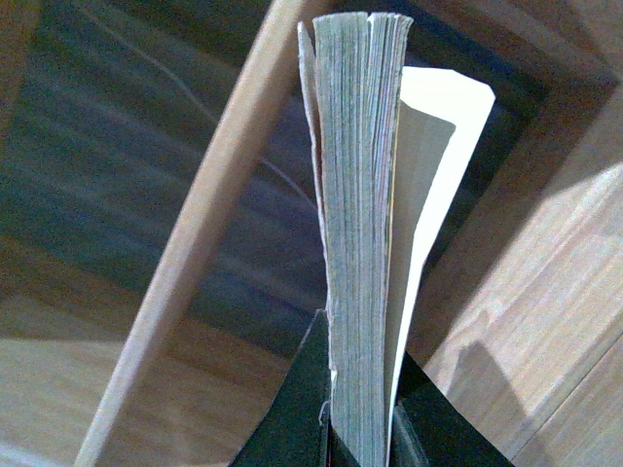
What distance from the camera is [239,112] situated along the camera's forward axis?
0.791ft

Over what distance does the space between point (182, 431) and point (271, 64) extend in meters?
0.396

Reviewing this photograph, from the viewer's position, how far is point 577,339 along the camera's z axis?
332 mm

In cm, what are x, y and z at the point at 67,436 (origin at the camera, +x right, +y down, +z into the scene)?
(-22.9, 18.7, 36.1)

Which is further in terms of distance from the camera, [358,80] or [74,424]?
[74,424]

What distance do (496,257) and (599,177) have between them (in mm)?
146

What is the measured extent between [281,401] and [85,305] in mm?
535

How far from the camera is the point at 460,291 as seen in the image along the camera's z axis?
0.538 meters

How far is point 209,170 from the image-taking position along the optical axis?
0.254m

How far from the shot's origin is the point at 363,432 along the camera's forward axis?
0.226 ft

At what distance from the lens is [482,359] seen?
1.420 feet

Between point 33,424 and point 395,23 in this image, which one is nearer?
point 395,23

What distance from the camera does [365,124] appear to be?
6.5 centimetres

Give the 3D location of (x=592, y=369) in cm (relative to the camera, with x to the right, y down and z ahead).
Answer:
(23.7, 11.1, 32.4)

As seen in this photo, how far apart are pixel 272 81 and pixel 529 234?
0.370 metres

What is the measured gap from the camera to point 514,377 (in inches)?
14.82

